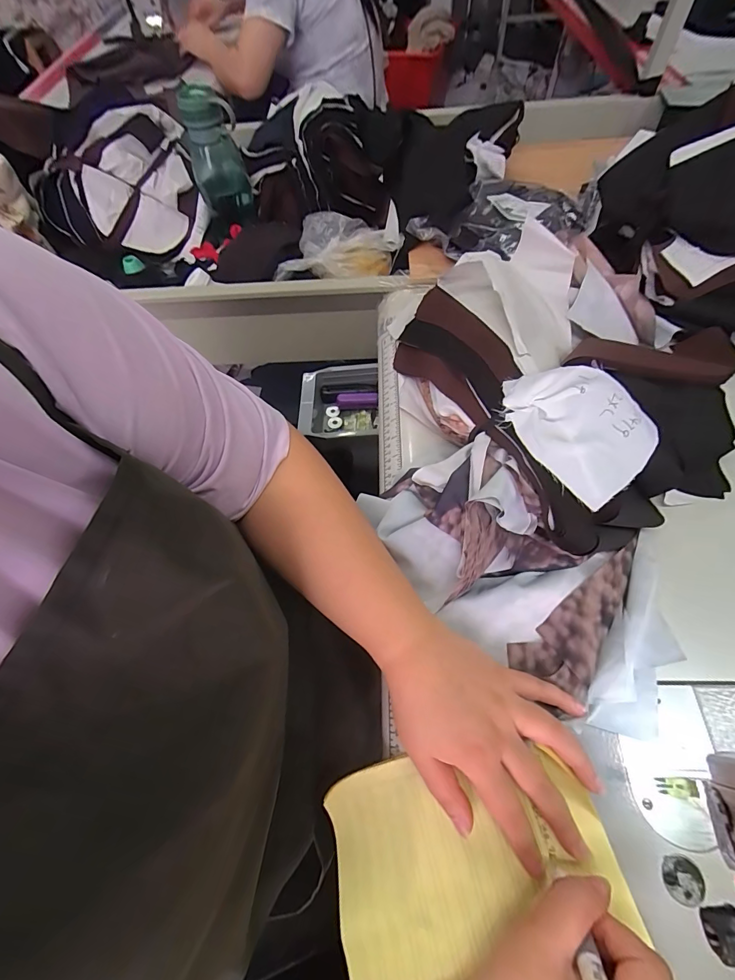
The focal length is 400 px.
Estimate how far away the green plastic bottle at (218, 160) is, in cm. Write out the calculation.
Endpoints: (193, 83), (235, 222)
Physical span ~ 25.2 cm
Span in the image = sqrt((235 - 193)**2 + (222 - 83)**2) = 145 px
Distance = focal length * physical span / span in the image = 400 * 25.2 / 145 = 69.5 cm
